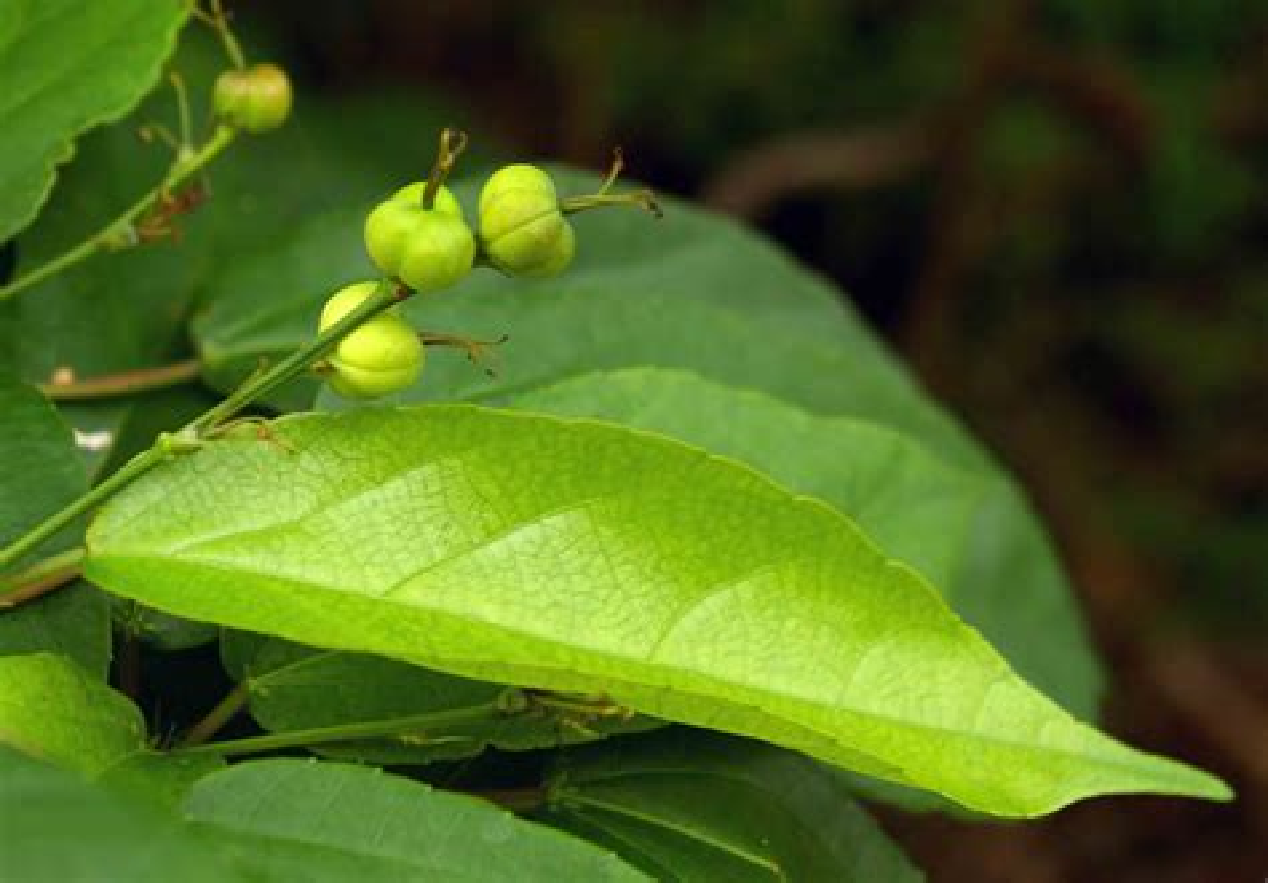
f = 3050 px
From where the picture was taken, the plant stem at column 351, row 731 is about 285 millimeters away.
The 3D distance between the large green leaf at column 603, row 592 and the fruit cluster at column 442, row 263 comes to 32 millimeters.
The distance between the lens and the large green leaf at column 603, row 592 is 271 millimeters.
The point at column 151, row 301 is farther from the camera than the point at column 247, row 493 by 101 millimeters.
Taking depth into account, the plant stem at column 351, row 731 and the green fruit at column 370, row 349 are 37 millimeters apart.
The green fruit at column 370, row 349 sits 274 millimeters from the camera.
